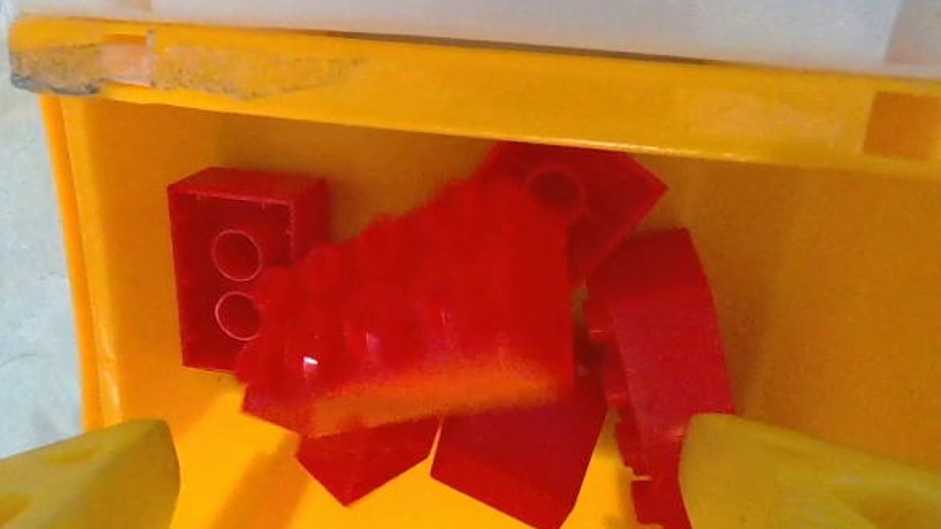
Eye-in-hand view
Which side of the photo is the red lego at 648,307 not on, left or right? Left.
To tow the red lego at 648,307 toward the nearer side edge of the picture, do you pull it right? Yes.
